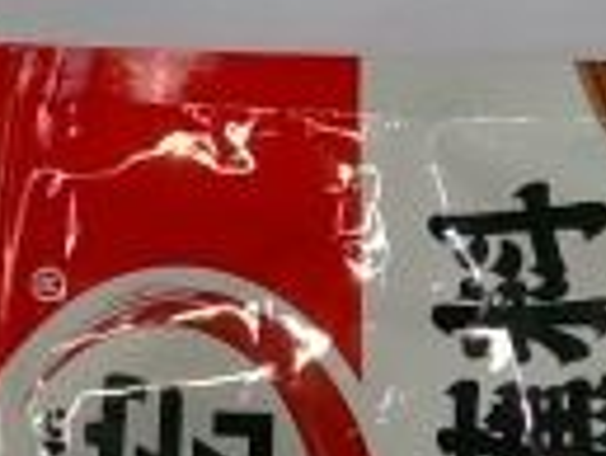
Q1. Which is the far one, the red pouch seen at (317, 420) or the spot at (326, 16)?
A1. The spot at (326, 16).

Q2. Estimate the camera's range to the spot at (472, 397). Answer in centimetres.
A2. 15.3 centimetres.

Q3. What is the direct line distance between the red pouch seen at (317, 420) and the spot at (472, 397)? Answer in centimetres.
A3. 2.3 centimetres.

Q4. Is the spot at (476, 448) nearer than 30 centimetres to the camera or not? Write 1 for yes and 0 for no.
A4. 1

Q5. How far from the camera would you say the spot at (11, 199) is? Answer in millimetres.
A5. 156 millimetres.

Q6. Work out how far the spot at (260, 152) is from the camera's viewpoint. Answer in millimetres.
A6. 163 millimetres.

